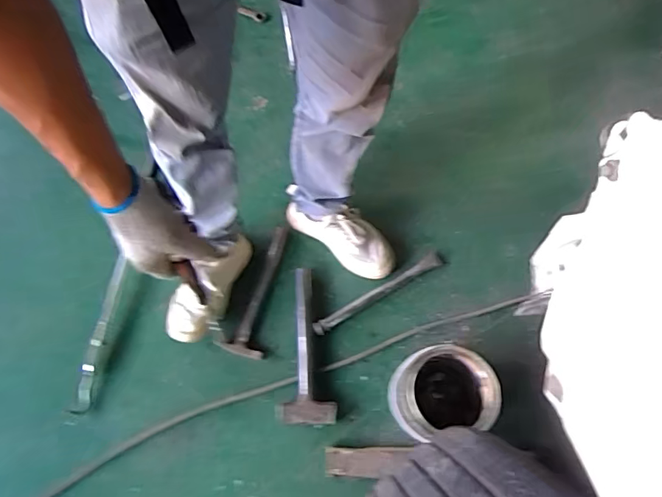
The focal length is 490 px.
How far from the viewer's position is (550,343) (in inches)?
13.19

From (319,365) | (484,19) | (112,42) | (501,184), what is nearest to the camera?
(112,42)

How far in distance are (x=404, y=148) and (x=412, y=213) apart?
0.591 feet

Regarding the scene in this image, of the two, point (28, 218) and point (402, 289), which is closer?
point (402, 289)

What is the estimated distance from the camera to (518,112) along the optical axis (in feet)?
4.402

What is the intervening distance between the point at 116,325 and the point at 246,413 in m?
0.331

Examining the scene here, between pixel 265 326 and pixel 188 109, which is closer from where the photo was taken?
pixel 188 109

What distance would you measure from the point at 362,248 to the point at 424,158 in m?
0.328

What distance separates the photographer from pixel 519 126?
1.333m

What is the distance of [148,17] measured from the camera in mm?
551

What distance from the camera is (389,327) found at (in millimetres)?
1040

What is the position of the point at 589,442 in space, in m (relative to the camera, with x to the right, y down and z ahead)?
(0.159, 0.119, 0.300)

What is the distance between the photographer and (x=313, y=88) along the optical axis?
0.731 m

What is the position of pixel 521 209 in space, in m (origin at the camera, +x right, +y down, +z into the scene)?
(0.487, -0.100, 1.248)

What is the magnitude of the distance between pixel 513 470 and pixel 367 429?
499 mm

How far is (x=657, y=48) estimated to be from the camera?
4.506ft

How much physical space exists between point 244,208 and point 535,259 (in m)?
0.697

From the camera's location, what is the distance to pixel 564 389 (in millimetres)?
326

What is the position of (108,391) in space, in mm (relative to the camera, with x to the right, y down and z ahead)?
(-438, 282, 963)

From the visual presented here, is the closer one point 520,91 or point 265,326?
point 265,326

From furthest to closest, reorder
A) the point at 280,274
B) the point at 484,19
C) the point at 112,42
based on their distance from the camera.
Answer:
1. the point at 484,19
2. the point at 280,274
3. the point at 112,42

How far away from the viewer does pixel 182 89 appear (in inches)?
25.93

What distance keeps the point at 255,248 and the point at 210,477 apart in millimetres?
471
